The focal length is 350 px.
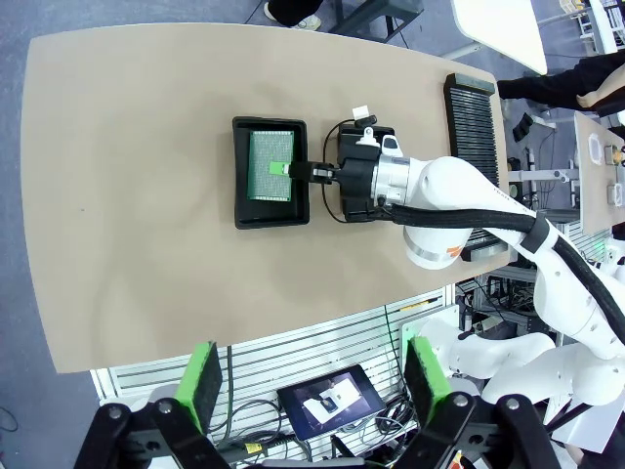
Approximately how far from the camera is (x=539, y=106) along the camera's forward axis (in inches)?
103.28

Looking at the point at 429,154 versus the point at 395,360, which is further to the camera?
the point at 395,360

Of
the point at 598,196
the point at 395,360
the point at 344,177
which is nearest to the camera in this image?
the point at 344,177

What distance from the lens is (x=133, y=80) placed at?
502 millimetres

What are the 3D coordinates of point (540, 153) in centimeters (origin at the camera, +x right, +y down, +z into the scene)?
(202.9, -76.0, 262.3)

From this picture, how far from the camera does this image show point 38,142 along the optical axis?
0.44m

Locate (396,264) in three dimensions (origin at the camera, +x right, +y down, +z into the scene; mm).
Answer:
(190, 56, 779)

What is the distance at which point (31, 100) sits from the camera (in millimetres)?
420

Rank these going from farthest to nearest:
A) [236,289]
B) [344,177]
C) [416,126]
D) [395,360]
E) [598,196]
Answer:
[598,196] > [395,360] > [416,126] > [236,289] > [344,177]

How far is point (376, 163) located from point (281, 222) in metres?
0.20

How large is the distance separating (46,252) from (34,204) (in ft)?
0.27

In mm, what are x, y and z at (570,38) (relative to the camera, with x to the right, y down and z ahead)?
(3258, -2532, 3043)

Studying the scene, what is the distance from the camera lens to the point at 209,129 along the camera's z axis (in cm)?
57.1

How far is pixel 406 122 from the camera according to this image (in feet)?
2.50

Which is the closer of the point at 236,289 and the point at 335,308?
the point at 236,289

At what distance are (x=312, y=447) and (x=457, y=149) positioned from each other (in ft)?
2.95

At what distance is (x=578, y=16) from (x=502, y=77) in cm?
287.3

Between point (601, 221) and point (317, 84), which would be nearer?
point (317, 84)

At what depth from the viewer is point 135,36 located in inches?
19.29

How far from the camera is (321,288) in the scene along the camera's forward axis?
0.70 metres

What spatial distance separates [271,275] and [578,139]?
1.53 metres

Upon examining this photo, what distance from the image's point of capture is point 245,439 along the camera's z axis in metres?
0.79

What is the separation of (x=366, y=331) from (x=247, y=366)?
0.34 metres
